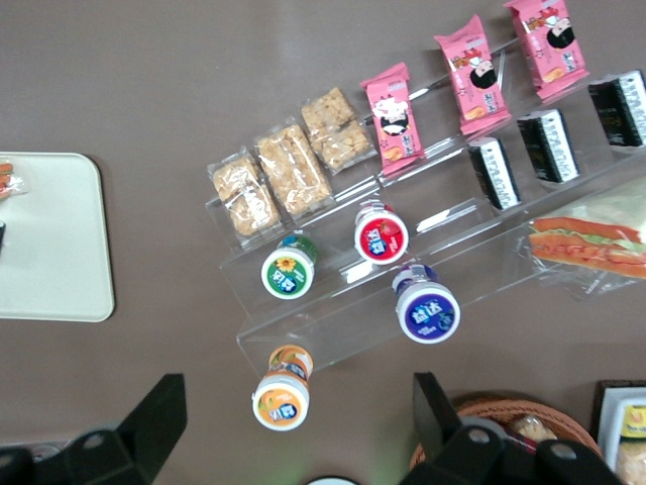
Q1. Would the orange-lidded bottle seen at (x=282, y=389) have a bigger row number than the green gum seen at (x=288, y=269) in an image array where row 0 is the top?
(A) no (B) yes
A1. (B)

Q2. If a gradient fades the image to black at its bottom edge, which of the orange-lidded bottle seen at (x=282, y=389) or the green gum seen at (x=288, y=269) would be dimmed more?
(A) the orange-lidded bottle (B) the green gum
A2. (A)

